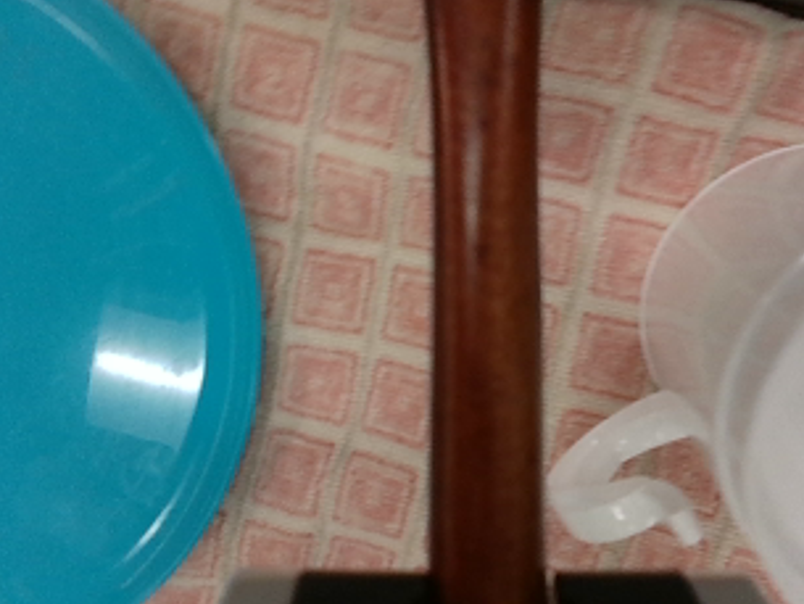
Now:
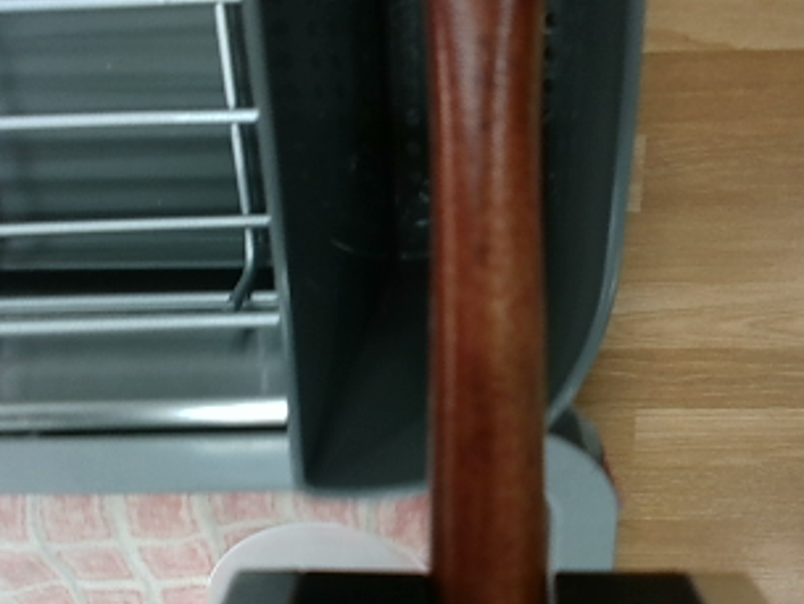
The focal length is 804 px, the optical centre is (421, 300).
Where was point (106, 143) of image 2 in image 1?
out of view
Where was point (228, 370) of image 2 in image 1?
out of view
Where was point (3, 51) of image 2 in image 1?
out of view
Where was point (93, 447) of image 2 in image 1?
out of view
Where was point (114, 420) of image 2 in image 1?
out of view
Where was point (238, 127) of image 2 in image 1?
out of view
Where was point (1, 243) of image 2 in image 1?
out of view
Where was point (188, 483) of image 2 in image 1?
out of view
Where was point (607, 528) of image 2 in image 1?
out of view
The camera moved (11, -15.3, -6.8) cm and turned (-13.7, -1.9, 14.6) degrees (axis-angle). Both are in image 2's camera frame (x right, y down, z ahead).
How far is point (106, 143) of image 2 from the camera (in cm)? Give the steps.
Match in image 1: out of view, so can't triangulate
Depth ≈ 24.3 cm
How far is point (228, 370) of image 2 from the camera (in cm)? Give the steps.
Match in image 1: out of view, so can't triangulate
Depth ≈ 19.4 cm
